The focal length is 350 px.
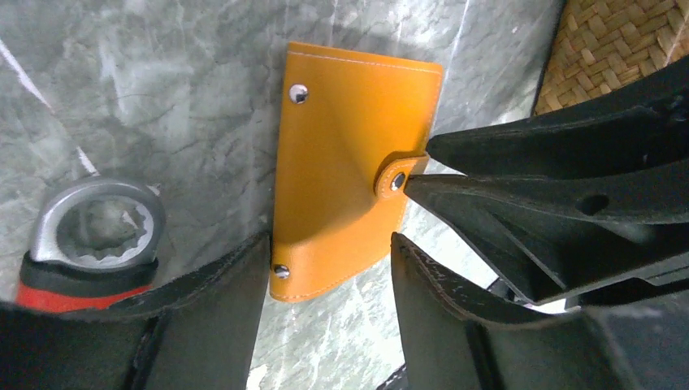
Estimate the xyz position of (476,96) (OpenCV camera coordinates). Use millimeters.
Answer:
(76, -58, 200)

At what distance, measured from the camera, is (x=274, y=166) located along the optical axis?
0.139 metres

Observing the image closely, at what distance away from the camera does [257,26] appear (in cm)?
11.2

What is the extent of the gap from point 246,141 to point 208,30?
3.8 cm

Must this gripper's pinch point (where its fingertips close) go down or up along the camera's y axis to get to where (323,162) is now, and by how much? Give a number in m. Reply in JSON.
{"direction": "up", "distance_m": 0.031}

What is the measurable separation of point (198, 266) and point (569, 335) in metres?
0.130

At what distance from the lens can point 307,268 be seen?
0.153 m

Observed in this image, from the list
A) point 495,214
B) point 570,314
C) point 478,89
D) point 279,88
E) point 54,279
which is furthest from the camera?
point 478,89

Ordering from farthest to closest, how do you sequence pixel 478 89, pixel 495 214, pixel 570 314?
1. pixel 478 89
2. pixel 495 214
3. pixel 570 314

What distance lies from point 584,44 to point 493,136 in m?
0.105

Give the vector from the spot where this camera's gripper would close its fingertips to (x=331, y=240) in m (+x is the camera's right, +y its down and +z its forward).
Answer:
(0.001, 0.001, 0.006)

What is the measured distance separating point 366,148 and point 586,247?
96 millimetres

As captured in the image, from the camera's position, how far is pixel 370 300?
22.8 cm

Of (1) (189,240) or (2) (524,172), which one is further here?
(2) (524,172)

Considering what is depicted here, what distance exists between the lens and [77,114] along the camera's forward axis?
9.4 centimetres

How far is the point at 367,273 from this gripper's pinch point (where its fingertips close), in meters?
0.072

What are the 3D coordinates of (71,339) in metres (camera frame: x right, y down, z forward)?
(-0.035, 0.018, 0.044)

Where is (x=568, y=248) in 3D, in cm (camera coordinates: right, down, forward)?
(9.2, 2.1, 14.2)

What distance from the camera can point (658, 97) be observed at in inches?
4.71

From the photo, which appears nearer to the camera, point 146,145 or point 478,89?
point 146,145

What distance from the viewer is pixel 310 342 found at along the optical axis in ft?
0.681

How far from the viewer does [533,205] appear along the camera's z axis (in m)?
0.127

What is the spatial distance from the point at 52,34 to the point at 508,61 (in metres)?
0.210

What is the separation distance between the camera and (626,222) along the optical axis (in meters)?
0.104

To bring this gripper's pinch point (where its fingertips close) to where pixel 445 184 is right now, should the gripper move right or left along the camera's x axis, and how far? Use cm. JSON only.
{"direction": "right", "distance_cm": 5.1}

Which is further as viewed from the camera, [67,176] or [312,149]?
[312,149]
